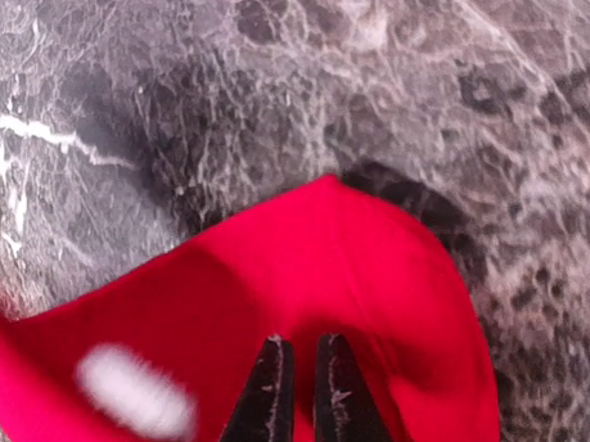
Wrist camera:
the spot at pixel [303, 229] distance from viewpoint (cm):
9.2
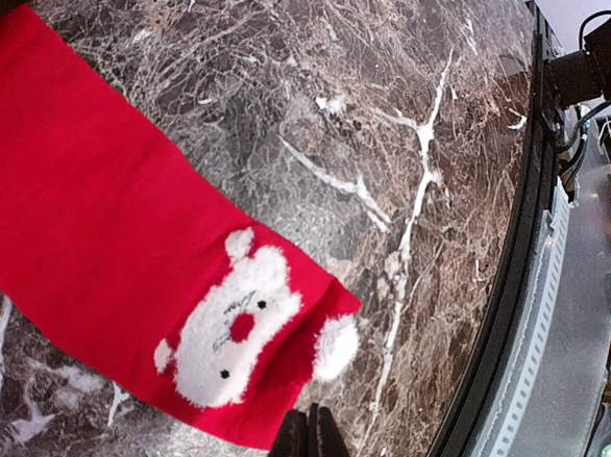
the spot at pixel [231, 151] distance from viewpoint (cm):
13.9
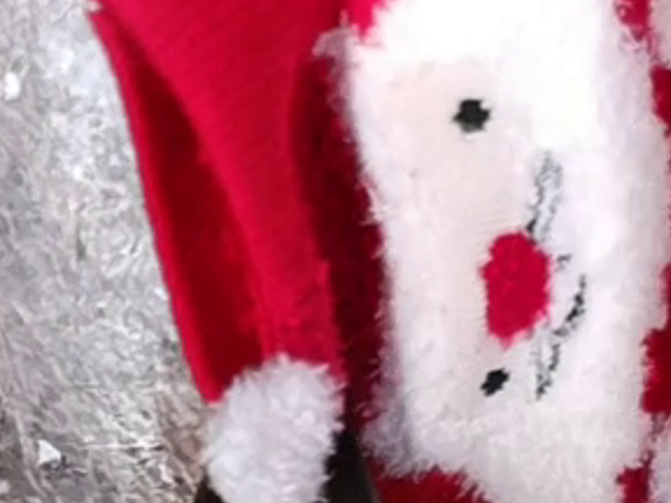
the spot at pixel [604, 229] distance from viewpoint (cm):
7.6
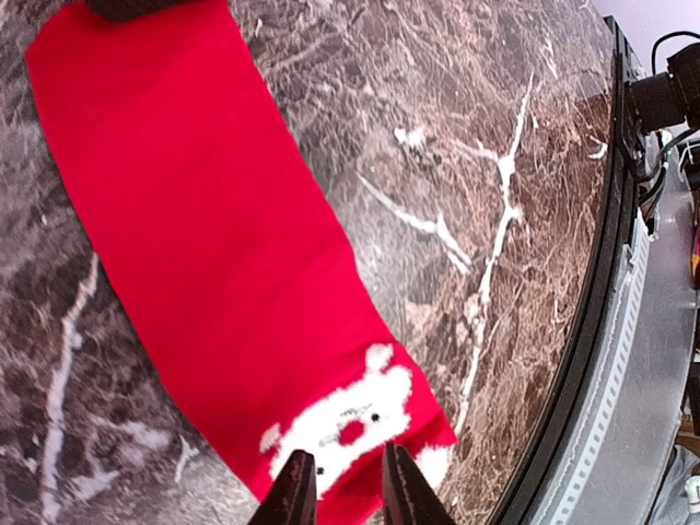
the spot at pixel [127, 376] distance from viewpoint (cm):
10.3
